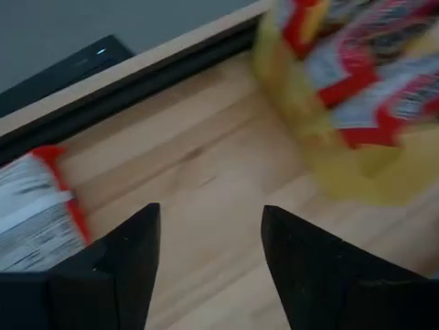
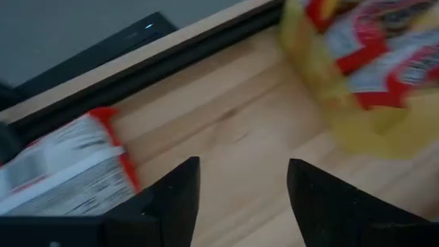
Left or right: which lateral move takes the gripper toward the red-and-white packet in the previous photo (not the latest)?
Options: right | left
right
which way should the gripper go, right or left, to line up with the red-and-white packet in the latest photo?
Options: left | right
right
